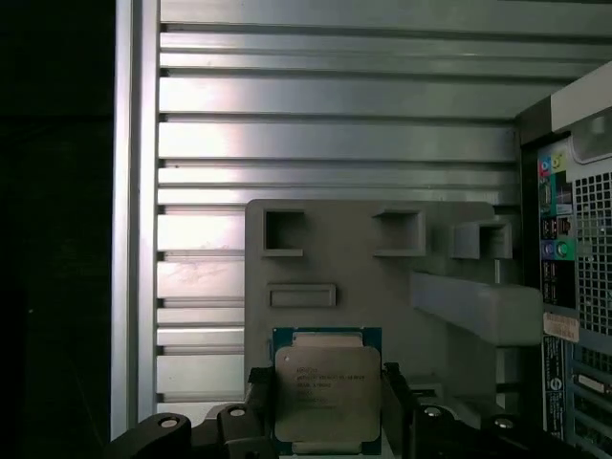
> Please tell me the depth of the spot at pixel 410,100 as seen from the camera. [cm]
34.0
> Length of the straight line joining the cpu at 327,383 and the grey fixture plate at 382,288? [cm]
18.4
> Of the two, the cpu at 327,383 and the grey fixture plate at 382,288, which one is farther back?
grey fixture plate
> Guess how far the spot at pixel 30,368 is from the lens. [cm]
112.3
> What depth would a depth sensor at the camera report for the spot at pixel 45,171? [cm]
113.8
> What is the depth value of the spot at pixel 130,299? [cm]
32.0
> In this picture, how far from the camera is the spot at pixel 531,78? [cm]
34.7
